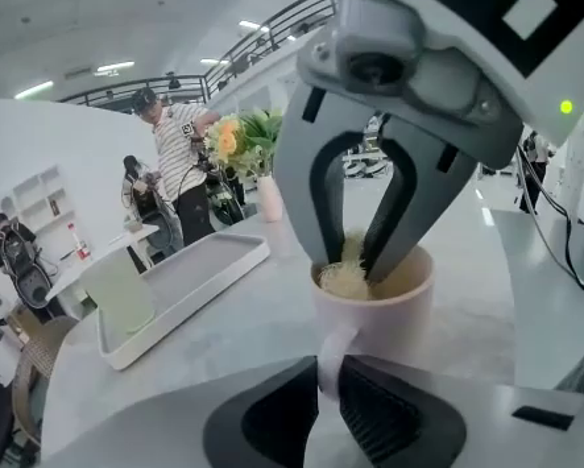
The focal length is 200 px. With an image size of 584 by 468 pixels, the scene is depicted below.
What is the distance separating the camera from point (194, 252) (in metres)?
0.473

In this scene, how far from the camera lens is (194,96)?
450.2 cm

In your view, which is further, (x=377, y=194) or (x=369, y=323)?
(x=377, y=194)

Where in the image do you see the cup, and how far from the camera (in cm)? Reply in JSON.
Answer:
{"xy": [375, 307], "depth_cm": 8.1}

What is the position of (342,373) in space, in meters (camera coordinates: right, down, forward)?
(0.019, 0.057, 0.068)

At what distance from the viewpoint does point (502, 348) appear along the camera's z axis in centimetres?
9.6

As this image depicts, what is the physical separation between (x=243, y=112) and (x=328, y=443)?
0.585m

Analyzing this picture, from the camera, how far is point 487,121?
2.70 inches

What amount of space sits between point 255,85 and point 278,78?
563mm

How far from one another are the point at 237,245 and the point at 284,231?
4.53 inches

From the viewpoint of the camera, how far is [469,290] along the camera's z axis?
0.552 ft

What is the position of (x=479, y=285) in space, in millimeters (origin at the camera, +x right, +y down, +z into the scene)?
(222, 56, 170)

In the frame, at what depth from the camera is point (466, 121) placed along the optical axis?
74 mm

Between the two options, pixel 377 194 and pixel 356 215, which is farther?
pixel 377 194

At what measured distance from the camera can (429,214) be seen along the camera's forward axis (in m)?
0.101

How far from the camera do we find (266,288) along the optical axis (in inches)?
11.06

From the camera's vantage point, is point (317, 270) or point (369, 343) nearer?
point (369, 343)

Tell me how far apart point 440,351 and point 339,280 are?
119 millimetres
